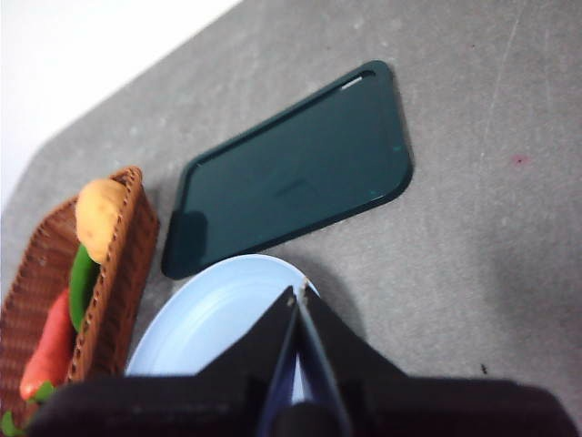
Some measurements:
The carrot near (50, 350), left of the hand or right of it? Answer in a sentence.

With the gripper as reference, the carrot near (50, 350) sits to the left.

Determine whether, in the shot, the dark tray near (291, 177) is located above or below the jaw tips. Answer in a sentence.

In the shot, the dark tray near (291, 177) is above the jaw tips.

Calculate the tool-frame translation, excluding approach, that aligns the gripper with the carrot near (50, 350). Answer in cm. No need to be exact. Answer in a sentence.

The alignment correction needed for the carrot near (50, 350) in the tool frame is 24 cm to the left and 19 cm down.

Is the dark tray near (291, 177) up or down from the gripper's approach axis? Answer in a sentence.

In the tool frame, pointing straight at the dark tray near (291, 177) requires the gripper to move down.

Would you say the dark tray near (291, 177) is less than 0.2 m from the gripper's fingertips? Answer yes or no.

no

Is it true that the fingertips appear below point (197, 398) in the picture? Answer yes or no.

No.

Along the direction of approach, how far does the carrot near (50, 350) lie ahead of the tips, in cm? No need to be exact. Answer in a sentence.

The axial distance from the jaws to the carrot near (50, 350) is 22 cm.

